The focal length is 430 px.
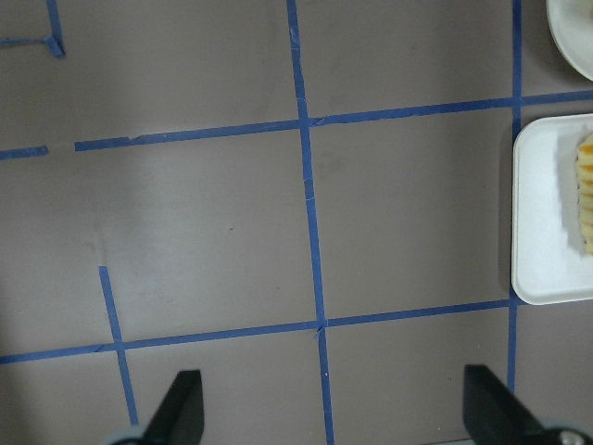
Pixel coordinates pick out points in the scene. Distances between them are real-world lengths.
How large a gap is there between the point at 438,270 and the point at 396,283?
53 mm

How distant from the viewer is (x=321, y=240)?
0.504 m

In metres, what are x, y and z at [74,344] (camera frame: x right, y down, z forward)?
(-0.270, 0.147, 0.519)

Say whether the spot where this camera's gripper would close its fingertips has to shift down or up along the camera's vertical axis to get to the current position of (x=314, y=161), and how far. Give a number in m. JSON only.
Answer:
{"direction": "up", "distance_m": 0.126}

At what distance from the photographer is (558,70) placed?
473 mm

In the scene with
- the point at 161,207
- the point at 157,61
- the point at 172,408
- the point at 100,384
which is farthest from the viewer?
the point at 100,384

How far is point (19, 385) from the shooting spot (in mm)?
528

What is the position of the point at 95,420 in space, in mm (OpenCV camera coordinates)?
(-256, 250, 543)

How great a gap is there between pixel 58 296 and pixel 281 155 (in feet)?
1.013

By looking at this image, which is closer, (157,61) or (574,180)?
(157,61)

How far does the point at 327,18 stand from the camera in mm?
451

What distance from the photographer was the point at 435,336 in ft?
1.766

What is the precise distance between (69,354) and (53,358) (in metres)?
0.021

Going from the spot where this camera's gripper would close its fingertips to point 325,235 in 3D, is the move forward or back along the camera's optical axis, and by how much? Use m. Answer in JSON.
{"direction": "forward", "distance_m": 0.342}

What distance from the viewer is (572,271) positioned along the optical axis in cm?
52.5

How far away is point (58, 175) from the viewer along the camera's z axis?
0.473 meters

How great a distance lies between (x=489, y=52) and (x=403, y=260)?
0.813ft

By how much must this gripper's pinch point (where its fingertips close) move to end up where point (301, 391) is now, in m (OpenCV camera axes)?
(-0.008, 0.157, 0.387)

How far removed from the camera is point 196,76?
45.8 cm

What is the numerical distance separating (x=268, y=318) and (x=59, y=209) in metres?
0.268

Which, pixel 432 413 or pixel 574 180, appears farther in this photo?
pixel 432 413

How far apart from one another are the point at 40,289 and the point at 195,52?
32.6 cm

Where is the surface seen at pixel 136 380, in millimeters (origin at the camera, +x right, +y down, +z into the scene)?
(-200, 196, 533)

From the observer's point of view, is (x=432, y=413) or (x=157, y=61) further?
(x=432, y=413)

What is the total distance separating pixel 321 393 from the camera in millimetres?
548

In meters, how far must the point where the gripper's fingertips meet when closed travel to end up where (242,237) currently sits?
0.350

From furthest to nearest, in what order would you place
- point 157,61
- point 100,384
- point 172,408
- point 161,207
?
point 100,384
point 161,207
point 157,61
point 172,408
